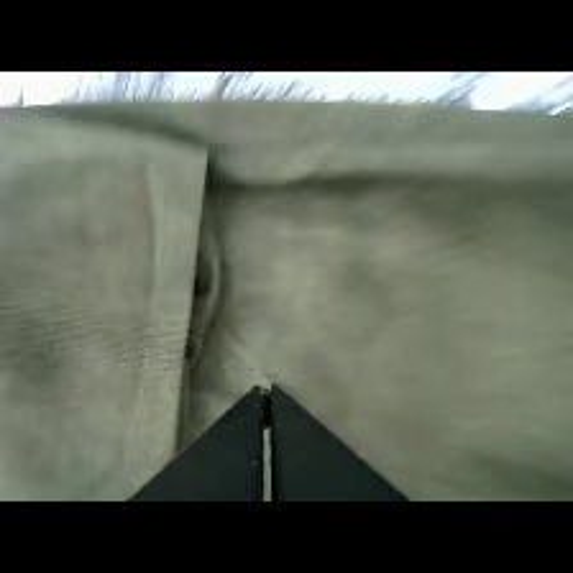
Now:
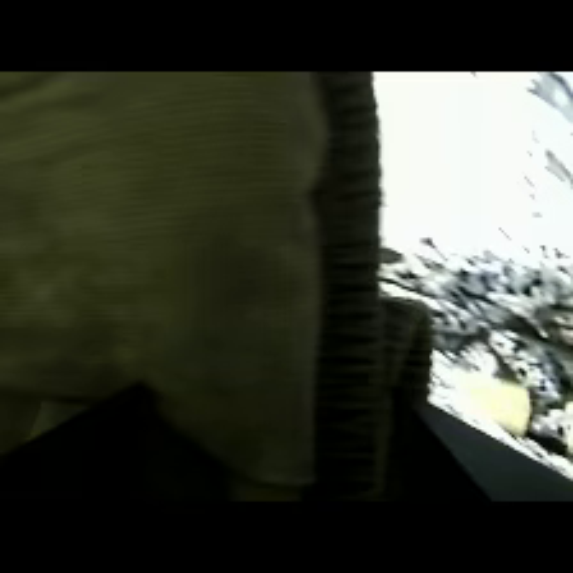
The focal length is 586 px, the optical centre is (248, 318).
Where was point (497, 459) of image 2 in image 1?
on the gripper
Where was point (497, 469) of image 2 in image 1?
on the gripper
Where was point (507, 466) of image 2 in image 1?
on the gripper
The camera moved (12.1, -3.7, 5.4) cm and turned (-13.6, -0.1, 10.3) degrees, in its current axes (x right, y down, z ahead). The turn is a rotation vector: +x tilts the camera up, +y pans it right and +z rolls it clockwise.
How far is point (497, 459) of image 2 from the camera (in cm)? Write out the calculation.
In image 1: it moves with the camera, so can't triangulate
Depth ≈ 11.9 cm
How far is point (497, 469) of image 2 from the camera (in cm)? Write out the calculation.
In image 1: it moves with the camera, so can't triangulate
Depth ≈ 11.5 cm
